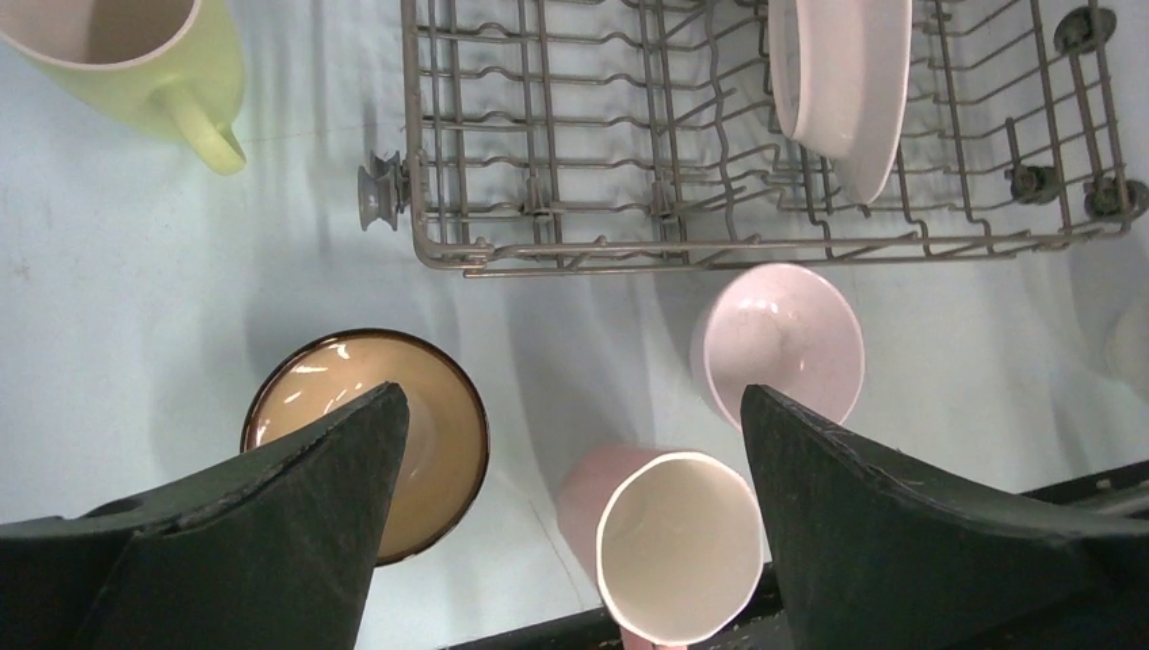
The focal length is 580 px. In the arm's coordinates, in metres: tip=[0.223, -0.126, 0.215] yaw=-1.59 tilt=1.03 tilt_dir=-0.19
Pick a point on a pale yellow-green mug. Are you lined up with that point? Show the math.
Pale yellow-green mug: at (145, 91)
Going straight down, the gripper lands at: (482, 397)
Offset right in the image ≈ -0.150 m
Offset up in the image ≈ 0.127 m
Image right, in the arm's axes = (cos(yaw), sin(yaw)) = (cos(-1.59), sin(-1.59)) = (-0.019, -1.000)
Image up, in the arm's axes = (-sin(yaw), cos(yaw)) = (1.000, -0.019)
Move = offset right * image right + offset up * image up = -0.150 * (-0.019, -1.000) + 0.127 * (1.000, -0.019) = (0.130, 0.148) m
Target = tip + move = (0.223, -0.126) + (0.130, 0.148) = (0.353, 0.022) m
Distance to move = sqrt(0.130^2 + 0.148^2) = 0.197 m
Lined up (within 0.02 m)? 0.197 >= 0.02, so no
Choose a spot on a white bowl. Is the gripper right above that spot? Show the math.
White bowl: at (839, 41)
Going straight down, the gripper lands at: (482, 397)
Offset right in the image ≈ 0.149 m
Offset up in the image ≈ 0.165 m
Image right, in the arm's axes = (cos(yaw), sin(yaw)) = (cos(-1.59), sin(-1.59)) = (-0.019, -1.000)
Image up, in the arm's axes = (-sin(yaw), cos(yaw)) = (1.000, -0.019)
Move = offset right * image right + offset up * image up = 0.149 * (-0.019, -1.000) + 0.165 * (1.000, -0.019) = (0.162, -0.152) m
Target = tip + move = (0.223, -0.126) + (0.162, -0.152) = (0.385, -0.278) m
Distance to move = sqrt(0.162^2 + (-0.152)^2) = 0.222 m
Lined up (within 0.02 m)? 0.222 >= 0.02, so no
